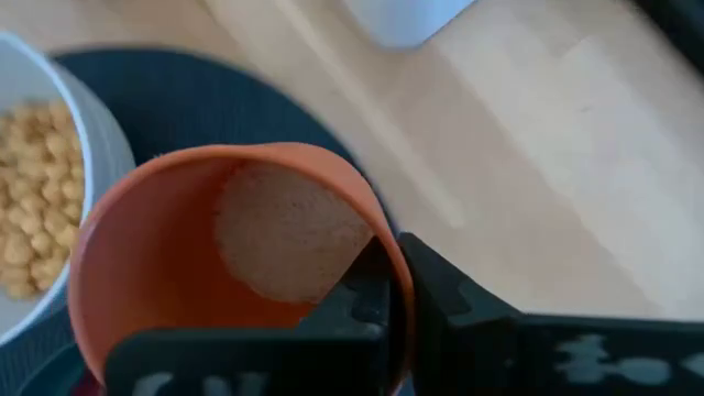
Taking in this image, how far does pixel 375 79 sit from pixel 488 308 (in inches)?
6.92

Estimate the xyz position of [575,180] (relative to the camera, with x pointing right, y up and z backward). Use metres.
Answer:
(0.128, 0.010, -0.202)

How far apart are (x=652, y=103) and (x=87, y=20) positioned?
34.9 cm

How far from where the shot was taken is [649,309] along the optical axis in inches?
7.72

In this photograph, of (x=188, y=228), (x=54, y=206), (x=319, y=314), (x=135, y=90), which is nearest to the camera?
(x=319, y=314)

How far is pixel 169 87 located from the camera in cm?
21.9

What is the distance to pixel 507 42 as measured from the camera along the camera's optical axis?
0.683ft

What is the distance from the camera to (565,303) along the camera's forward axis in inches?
7.86

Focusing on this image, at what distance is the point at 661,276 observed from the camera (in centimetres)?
19.6

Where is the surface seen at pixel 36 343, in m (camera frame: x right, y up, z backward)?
(-0.194, -0.090, -0.219)

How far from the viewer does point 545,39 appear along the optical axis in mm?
207

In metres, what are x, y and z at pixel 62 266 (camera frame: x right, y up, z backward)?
(-0.156, -0.037, -0.191)

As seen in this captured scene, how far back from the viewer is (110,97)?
0.727 feet

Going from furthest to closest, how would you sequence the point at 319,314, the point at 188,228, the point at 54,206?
the point at 54,206 > the point at 188,228 > the point at 319,314

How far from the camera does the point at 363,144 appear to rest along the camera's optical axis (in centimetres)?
21.2

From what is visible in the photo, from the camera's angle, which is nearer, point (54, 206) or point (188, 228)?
point (188, 228)

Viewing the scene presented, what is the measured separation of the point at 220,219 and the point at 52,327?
0.583 ft

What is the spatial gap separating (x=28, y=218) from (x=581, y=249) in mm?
303

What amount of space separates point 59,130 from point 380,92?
0.178m

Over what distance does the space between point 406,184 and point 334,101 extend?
6.5cm

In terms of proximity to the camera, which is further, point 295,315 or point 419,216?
point 419,216

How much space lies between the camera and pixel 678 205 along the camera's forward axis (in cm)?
19.7

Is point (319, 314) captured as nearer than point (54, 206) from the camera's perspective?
Yes
